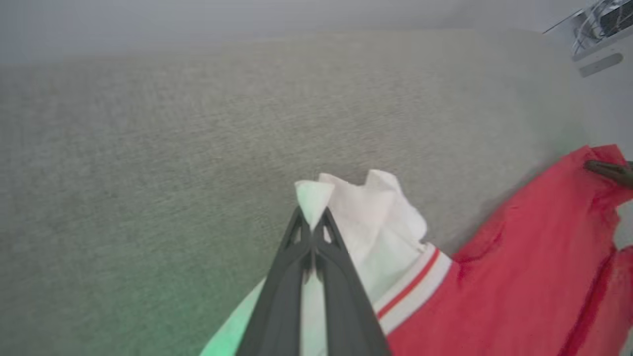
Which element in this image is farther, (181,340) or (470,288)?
(470,288)

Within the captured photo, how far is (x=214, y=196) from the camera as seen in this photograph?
5.42 inches

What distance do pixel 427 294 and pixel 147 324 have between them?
15.9cm

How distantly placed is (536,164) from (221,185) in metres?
0.319

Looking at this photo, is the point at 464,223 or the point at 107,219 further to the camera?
the point at 464,223

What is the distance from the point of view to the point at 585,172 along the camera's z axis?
287 millimetres

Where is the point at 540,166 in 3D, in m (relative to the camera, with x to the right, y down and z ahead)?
(0.248, -0.006, 0.260)

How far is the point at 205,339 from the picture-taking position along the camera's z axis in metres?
0.118

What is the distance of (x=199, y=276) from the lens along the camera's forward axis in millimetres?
125

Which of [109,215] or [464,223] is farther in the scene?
[464,223]

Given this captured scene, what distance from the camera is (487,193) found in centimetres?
22.3

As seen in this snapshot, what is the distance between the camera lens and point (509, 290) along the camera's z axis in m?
0.189

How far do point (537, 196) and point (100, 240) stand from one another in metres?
0.350

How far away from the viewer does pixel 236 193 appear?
0.466 feet

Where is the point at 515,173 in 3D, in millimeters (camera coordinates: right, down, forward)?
(201, 2, 240)

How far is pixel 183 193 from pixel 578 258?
14.26 inches

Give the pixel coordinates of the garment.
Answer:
[366,217]

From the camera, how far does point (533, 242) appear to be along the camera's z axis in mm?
216
